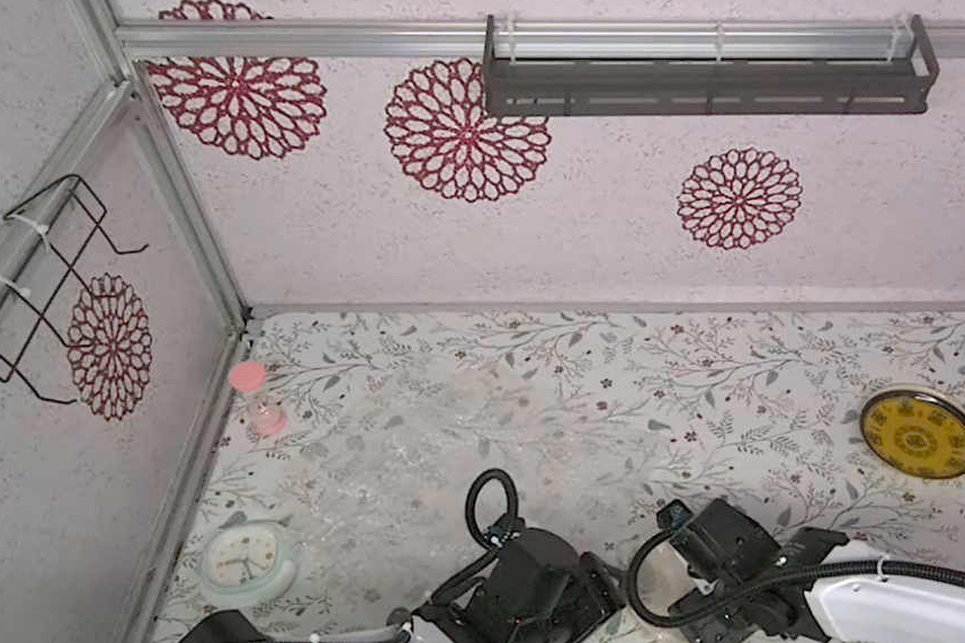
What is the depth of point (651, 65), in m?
0.951
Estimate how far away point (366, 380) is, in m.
1.159
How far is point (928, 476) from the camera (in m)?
1.040
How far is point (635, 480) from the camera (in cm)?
105.0
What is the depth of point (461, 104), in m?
1.029
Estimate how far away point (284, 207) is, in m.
1.134
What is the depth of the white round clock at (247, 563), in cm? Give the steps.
Edge pixels: (199, 563), (295, 563)
Physical size ≈ 11.2 cm
Apparent size = 295 - 199 = 96 px
Focal length ≈ 840 px
Distance from the camera = focal length · physical size / apparent size = 840 · 11.2 / 96 = 98.0 cm
